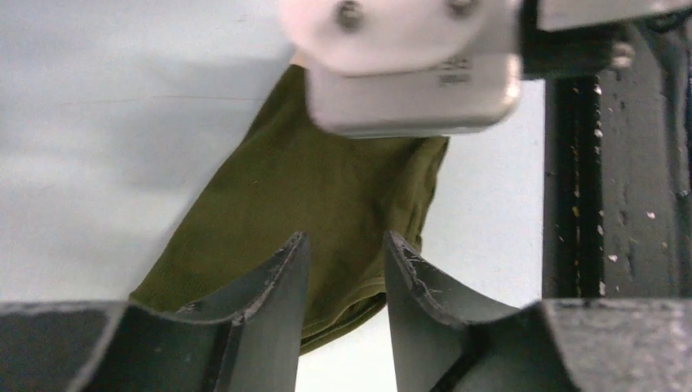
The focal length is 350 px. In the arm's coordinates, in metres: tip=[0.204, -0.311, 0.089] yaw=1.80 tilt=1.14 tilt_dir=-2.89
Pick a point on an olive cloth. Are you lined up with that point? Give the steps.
Olive cloth: at (311, 181)
Where the gripper would land, going straight down: (353, 258)
Error right in the image ≈ -0.027 m
Error up in the image ≈ 0.051 m
Image right, in the arm's axes = (cos(yaw), sin(yaw)) = (cos(1.80), sin(1.80)) = (-0.227, 0.974)
Image up, in the arm's axes = (-sin(yaw), cos(yaw)) = (-0.974, -0.227)
Move = error right · image right + error up · image up = -0.027 · (-0.227, 0.974) + 0.051 · (-0.974, -0.227) = (-0.044, -0.038) m
Goal = tip + move = (0.204, -0.311) + (-0.044, -0.038) = (0.160, -0.349) m
Distance to move = √((-0.044)² + (-0.038)²) = 0.058 m
Lined up (within 0.02 m)? 0.058 ≥ 0.02, so no
